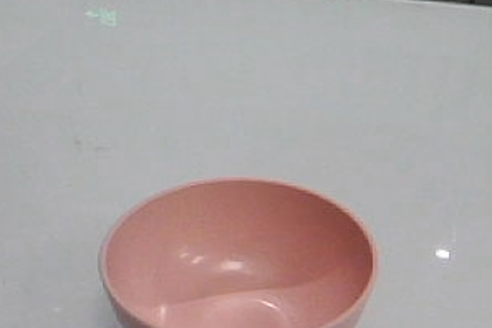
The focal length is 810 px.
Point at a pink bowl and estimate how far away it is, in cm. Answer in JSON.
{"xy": [226, 269], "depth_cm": 45.0}
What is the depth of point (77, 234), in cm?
50.5
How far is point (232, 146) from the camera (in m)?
0.61
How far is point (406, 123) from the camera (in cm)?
64.7
